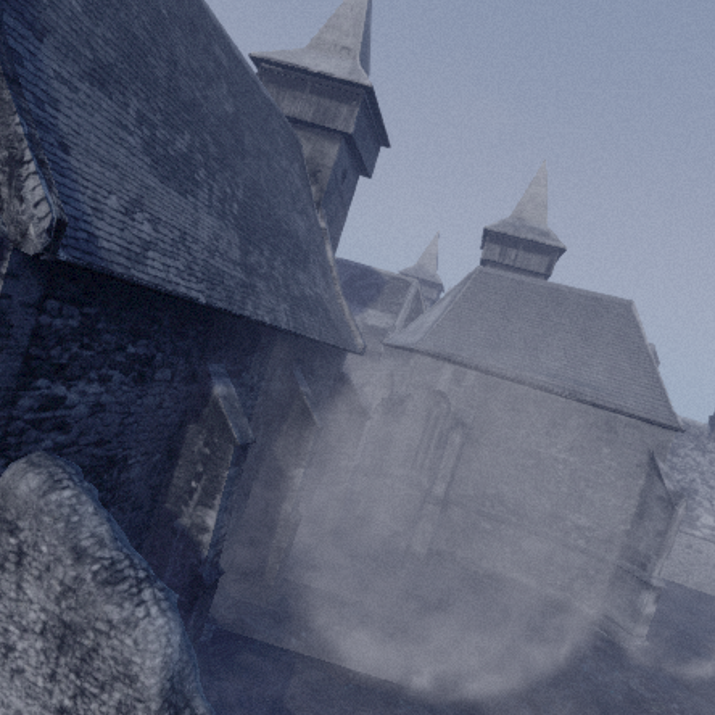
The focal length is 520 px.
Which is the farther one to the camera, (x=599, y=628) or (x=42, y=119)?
(x=599, y=628)

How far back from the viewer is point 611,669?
1478cm

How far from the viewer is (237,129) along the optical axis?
12.2 metres

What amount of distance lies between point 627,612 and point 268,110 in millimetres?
19548

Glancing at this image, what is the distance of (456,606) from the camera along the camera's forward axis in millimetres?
16104

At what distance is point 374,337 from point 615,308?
11476 millimetres

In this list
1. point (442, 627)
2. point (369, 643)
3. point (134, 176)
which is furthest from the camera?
point (442, 627)

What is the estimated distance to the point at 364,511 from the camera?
20.8 m

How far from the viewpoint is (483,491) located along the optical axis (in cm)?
1957

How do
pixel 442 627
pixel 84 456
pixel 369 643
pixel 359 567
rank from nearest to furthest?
1. pixel 84 456
2. pixel 369 643
3. pixel 442 627
4. pixel 359 567

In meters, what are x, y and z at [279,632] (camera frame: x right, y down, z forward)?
(-1.84, 6.55, 12.03)

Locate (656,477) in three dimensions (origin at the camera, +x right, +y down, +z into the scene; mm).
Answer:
(10375, 4178, 17136)

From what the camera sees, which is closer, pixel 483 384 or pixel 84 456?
pixel 84 456

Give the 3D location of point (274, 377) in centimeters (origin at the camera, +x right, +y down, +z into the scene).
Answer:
(-195, 51, 1239)

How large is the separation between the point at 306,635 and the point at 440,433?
404 inches

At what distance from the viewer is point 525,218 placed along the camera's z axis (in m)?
28.6

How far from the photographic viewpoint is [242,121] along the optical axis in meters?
12.7

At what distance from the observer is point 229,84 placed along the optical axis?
12.4 m

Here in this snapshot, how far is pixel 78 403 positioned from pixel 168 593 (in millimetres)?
2586

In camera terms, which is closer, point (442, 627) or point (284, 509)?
point (284, 509)

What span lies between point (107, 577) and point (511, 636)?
13663 millimetres

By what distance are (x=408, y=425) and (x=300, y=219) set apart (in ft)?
31.2

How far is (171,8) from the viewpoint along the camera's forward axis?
1023 cm
